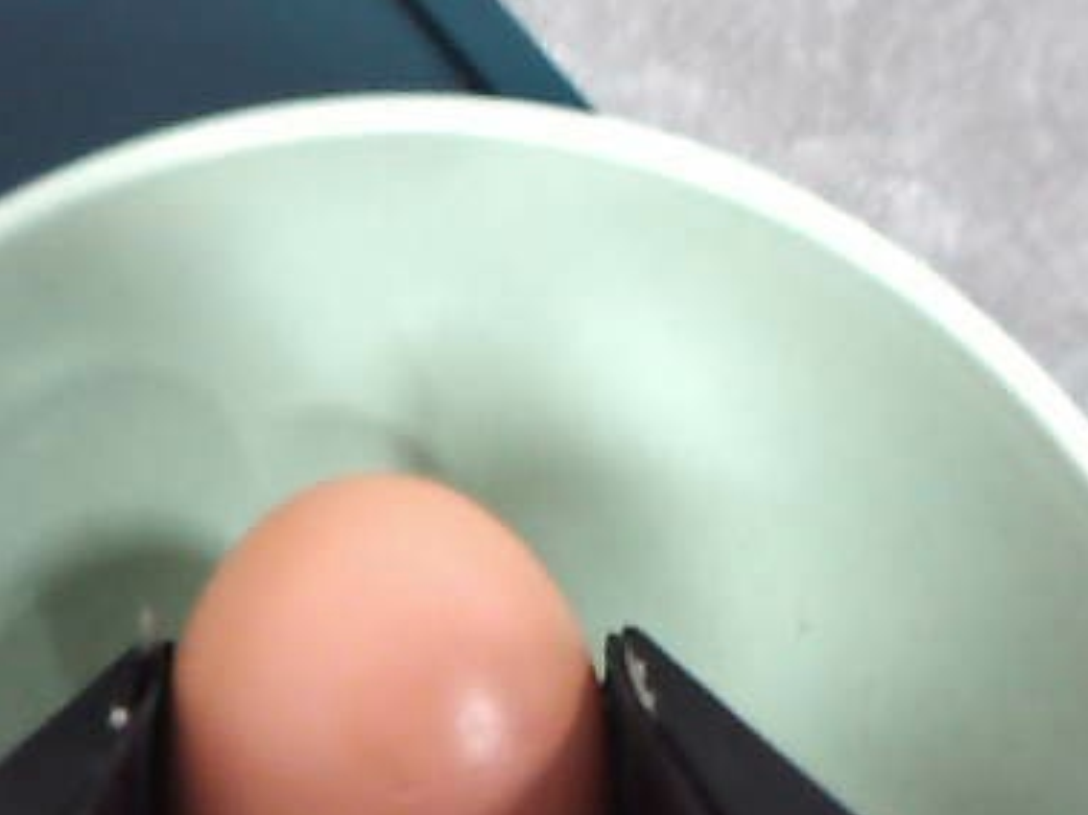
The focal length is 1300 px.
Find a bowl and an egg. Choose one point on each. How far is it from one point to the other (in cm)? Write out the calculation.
Bowl: at (769, 450), depth: about 13.7 cm
Egg: at (384, 781), depth: about 9.7 cm
Difference across the image: about 4.5 cm
Depth difference = 13.7 - 9.7 = 4.0 cm
Distance = sqrt(difference across the image^2 + depth difference^2) = sqrt(4.5^2 + 4.0^2) = 6.0 cm
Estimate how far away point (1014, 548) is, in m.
0.12
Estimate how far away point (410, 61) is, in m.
0.19
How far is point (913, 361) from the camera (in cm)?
11.8
